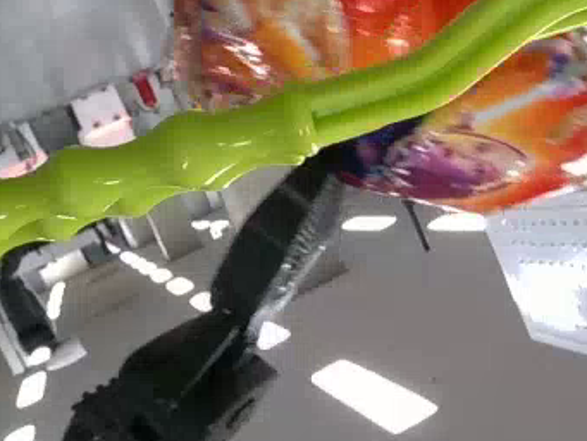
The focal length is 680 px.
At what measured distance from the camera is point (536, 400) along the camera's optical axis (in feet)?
9.745

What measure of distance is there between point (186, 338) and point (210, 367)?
18mm

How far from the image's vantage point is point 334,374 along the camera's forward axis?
3.907 m

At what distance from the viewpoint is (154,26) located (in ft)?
14.557

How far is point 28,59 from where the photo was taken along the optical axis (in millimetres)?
3951

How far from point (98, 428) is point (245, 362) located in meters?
0.084

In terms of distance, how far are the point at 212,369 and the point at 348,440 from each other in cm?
309.0

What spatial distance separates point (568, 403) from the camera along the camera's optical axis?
2.864 meters

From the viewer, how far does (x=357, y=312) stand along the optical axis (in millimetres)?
4614

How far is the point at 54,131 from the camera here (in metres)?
5.708

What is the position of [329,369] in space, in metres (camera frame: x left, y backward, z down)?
(-0.204, -3.951, 0.872)

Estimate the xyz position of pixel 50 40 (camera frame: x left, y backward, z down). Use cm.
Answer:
(138.9, -379.3, -102.9)

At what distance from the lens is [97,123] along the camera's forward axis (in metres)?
5.663

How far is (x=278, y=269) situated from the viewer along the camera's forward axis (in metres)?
0.285

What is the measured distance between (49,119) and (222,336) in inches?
230.30

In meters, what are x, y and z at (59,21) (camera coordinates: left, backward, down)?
(1.266, -3.590, -1.074)

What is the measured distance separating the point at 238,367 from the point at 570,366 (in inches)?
122.30

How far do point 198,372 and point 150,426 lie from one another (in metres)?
0.040
